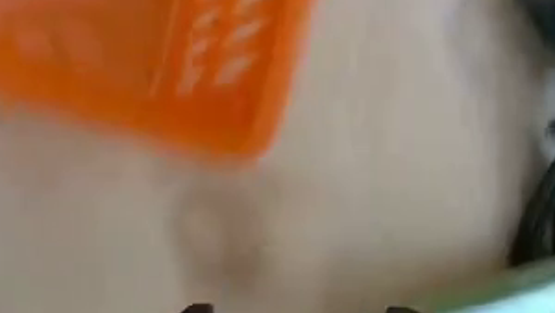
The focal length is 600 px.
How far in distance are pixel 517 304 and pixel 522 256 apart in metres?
0.039

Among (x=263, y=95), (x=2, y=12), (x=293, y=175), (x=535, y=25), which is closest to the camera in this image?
(x=263, y=95)

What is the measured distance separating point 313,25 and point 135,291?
86 mm

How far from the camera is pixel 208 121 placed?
101mm

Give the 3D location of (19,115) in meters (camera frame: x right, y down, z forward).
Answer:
(-0.061, -0.010, 0.139)

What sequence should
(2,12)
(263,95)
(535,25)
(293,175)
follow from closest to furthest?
(263,95) → (2,12) → (293,175) → (535,25)

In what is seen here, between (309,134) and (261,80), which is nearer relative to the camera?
(261,80)

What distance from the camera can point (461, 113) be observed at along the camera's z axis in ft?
0.611

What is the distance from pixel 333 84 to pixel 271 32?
6.1cm

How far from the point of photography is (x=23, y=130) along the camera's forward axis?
5.49 inches

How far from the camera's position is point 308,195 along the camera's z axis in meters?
0.167

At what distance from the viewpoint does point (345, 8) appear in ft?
0.565

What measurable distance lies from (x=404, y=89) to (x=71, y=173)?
0.096 m

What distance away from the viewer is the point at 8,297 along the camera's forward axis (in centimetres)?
13.7

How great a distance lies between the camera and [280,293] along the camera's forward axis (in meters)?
0.163

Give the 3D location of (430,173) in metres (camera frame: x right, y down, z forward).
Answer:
(0.045, 0.005, 0.182)

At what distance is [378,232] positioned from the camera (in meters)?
0.175

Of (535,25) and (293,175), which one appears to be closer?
(293,175)

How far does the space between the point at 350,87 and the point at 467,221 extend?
56 millimetres

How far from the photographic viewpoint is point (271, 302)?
0.162 m

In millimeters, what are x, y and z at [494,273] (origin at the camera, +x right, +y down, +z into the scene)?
(68, 37, 190)

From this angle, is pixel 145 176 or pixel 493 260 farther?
pixel 493 260

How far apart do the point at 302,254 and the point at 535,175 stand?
0.271ft
